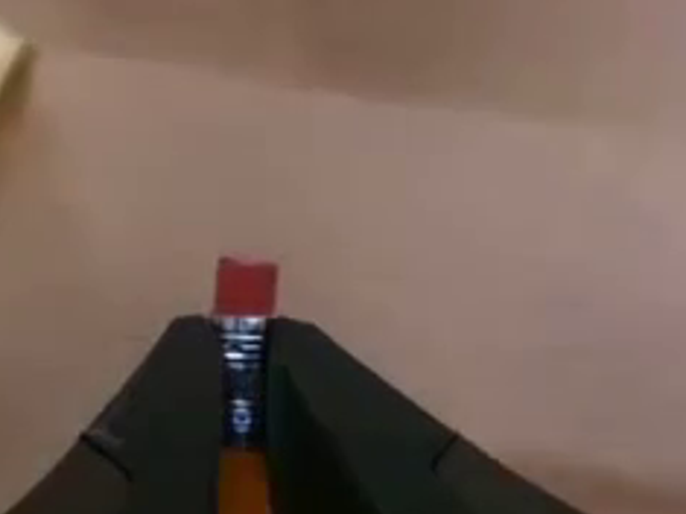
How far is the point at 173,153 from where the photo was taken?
0.13 meters

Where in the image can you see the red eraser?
[243, 284]

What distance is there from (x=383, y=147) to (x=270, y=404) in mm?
47

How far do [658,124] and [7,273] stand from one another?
89mm

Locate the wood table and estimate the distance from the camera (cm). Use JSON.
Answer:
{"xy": [640, 68], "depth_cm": 13.5}

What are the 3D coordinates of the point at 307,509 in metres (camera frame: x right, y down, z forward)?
(-0.003, 0.022, 0.085)

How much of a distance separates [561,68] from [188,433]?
0.08m

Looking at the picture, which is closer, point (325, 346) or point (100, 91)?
point (325, 346)

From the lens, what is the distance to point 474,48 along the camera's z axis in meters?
0.13

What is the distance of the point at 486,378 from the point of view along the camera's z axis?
131 mm

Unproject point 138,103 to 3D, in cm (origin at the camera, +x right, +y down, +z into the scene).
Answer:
(-2.8, -2.1, 12.7)

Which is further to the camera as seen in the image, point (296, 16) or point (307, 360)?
point (296, 16)

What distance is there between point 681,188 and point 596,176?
0.036ft

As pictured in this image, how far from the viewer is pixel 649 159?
5.30 inches

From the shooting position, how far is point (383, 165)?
13.0 cm

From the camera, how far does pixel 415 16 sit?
0.13 m

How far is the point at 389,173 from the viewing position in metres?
0.13

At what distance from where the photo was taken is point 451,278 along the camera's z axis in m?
0.13

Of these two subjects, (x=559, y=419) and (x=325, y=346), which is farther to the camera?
(x=559, y=419)
